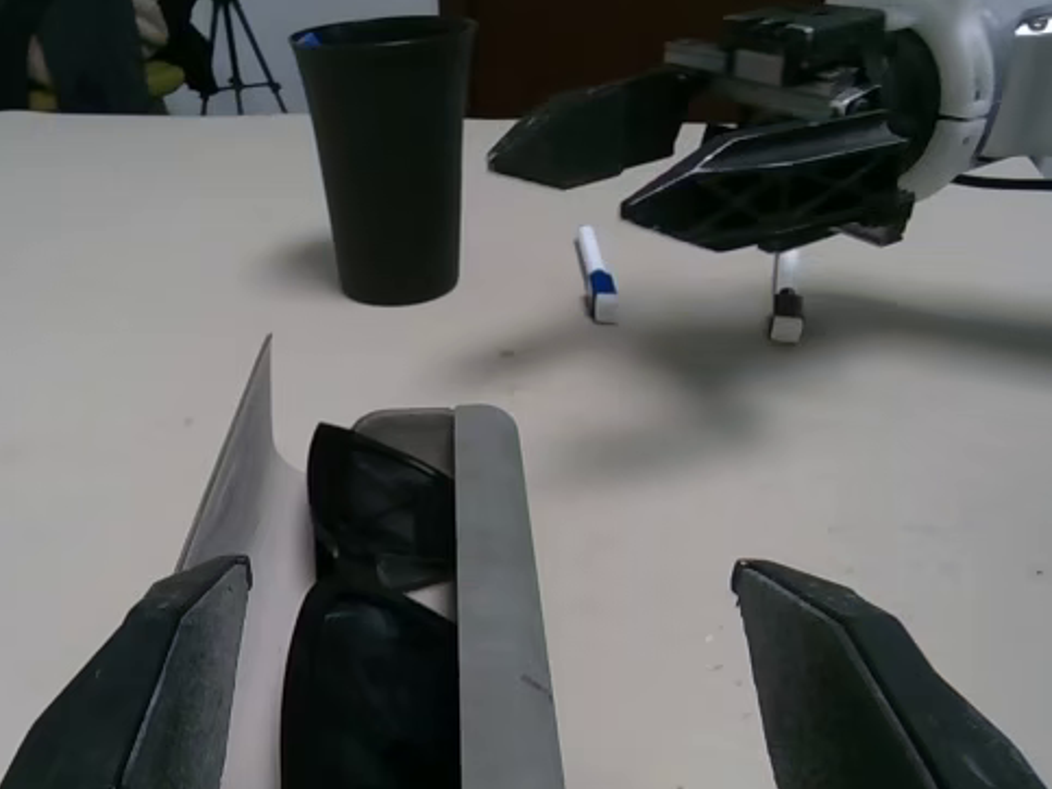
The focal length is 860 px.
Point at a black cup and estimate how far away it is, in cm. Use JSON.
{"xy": [388, 77], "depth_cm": 34.3}
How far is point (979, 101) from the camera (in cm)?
25.5
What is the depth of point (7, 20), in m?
1.50
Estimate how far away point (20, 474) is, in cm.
31.2
